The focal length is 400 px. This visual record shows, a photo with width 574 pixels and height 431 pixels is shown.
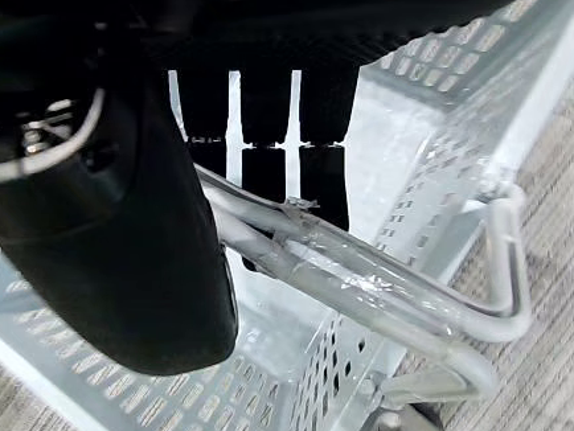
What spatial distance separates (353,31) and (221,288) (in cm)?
5.2

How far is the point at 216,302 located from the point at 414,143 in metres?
0.408

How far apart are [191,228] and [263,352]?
16.62 inches

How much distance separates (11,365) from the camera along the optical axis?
26.0 centimetres

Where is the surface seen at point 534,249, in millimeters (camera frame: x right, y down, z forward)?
(320, 42, 573)

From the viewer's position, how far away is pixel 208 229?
0.071 metres

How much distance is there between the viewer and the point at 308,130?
11.8cm

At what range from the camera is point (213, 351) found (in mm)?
84

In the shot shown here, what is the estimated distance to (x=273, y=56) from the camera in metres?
0.085

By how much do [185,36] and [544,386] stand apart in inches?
24.84

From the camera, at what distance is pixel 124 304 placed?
0.062 meters

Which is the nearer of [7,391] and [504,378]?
[504,378]

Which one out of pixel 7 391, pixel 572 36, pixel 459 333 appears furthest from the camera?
pixel 7 391

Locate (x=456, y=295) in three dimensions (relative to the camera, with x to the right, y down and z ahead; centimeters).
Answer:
(5.2, 2.5, 13.4)

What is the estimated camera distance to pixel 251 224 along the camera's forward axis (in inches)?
3.90

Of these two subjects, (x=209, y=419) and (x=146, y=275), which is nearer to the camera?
(x=146, y=275)

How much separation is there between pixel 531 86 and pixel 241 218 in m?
0.192

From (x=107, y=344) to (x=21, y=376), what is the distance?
0.844 ft

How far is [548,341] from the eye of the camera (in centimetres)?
55.2

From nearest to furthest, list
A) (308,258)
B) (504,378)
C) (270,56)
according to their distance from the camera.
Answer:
(270,56) → (308,258) → (504,378)

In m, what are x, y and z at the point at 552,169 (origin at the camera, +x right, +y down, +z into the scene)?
(0.350, -0.063, 0.583)

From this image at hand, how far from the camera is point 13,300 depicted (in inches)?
11.37
